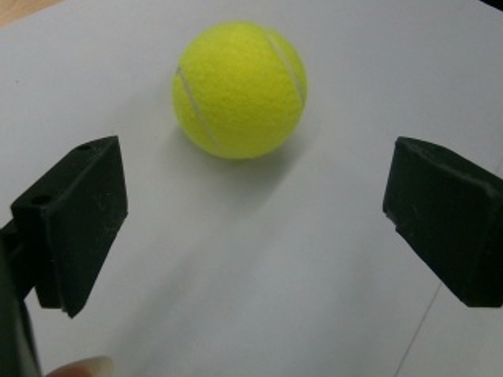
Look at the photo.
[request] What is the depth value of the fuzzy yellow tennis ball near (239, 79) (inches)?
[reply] Approximately 5.7 inches.
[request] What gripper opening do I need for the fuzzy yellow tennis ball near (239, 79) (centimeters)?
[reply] Approximately 6.2 centimeters.
